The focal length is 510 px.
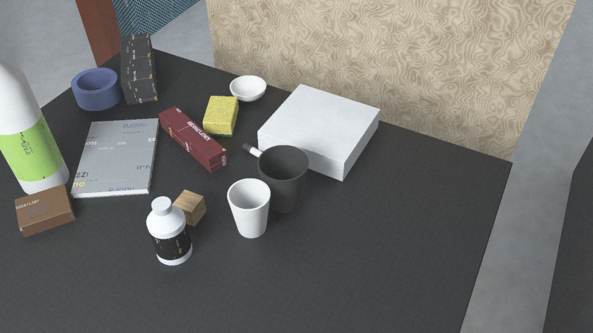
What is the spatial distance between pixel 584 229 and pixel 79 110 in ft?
4.571

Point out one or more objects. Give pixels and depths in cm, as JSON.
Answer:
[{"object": "battery", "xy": [251, 149], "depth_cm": 103.4}, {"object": "book", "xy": [117, 158], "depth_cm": 101.2}, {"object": "bowl", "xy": [247, 88], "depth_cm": 119.5}, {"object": "box", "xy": [193, 139], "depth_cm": 101.8}]

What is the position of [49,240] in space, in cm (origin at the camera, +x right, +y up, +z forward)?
(-43.3, -13.0, 88.8)

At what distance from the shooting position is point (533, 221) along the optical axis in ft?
5.907

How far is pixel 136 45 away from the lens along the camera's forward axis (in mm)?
1217

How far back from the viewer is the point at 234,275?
2.748 ft

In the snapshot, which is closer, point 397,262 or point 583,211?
point 397,262

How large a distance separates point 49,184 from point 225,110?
1.220ft

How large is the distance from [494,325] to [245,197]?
102.1 centimetres

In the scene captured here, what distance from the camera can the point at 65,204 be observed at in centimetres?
91.0

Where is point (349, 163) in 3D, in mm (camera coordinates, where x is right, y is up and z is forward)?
(103, 6, 986)

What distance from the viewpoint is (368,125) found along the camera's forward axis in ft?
3.377

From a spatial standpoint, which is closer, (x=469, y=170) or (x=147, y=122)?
(x=469, y=170)

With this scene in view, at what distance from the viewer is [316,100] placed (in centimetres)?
108.8

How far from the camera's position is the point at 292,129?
101.9 cm

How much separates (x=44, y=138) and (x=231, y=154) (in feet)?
1.138

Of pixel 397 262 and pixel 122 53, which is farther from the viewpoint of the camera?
pixel 122 53

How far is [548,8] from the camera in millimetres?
1135
